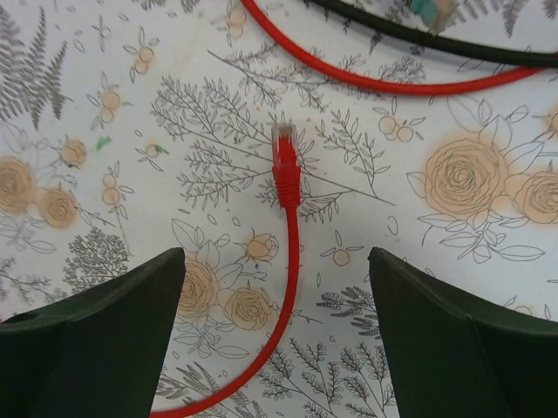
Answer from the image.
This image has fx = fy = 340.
Question: What's the grasp width for the red plug at [285, 158]?
a. 52 mm b. 27 mm c. 14 mm
Answer: c.

